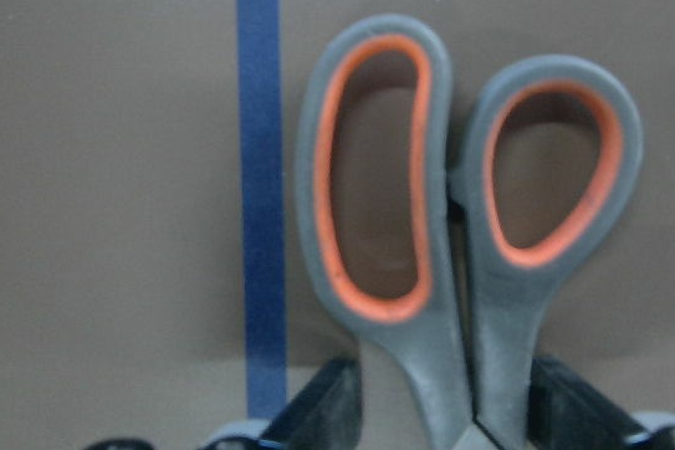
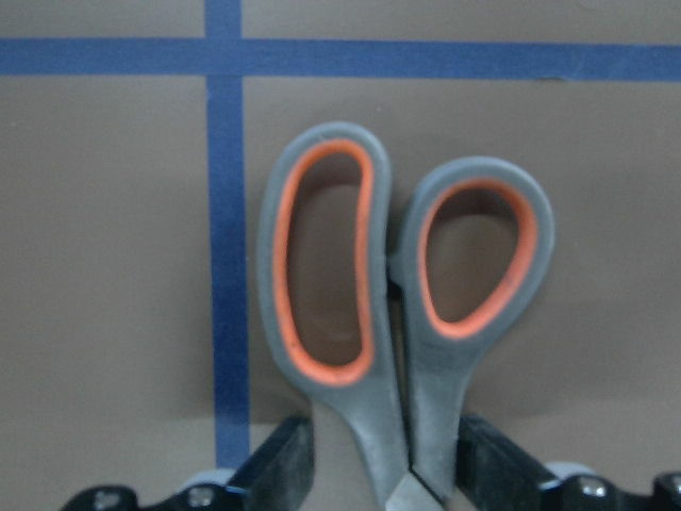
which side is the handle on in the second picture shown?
Right.
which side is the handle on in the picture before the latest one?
Right.
